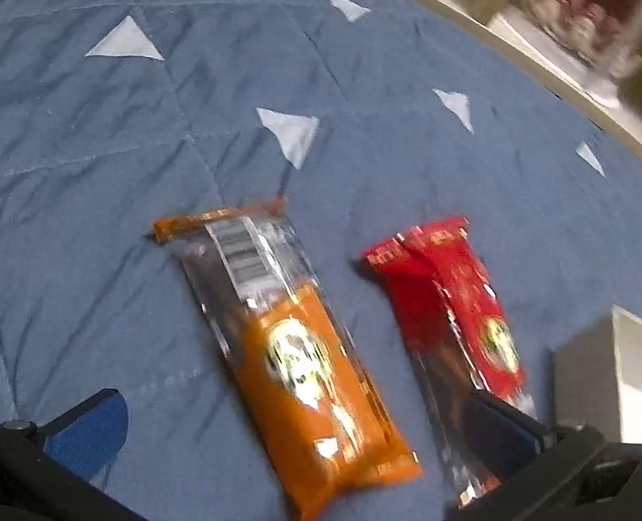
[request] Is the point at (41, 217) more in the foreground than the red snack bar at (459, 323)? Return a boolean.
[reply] true
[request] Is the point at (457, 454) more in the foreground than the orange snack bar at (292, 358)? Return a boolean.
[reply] false
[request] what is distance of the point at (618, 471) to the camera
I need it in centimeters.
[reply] approx. 7.9 centimeters
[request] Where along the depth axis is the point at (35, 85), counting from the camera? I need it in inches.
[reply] approx. 7.8 inches
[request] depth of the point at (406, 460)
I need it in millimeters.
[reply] approx. 187 millimeters
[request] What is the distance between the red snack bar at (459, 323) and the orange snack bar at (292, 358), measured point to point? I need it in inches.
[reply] approx. 3.2 inches
